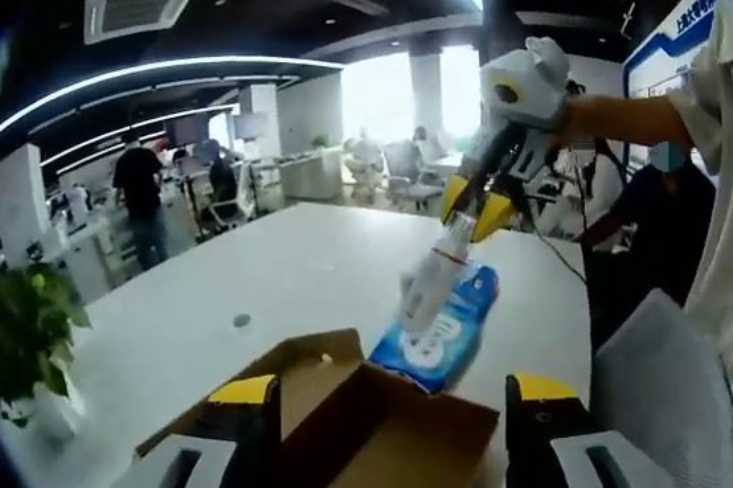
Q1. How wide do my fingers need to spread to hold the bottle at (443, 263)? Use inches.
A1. around 1.3 inches

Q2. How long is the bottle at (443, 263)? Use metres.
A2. around 0.125 metres

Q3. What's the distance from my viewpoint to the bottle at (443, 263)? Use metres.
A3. around 0.245 metres

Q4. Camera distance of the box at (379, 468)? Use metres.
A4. around 0.238 metres

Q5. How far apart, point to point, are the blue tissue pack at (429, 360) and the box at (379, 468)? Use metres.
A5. around 0.161 metres

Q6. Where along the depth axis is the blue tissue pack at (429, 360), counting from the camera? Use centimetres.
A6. around 35.4 centimetres

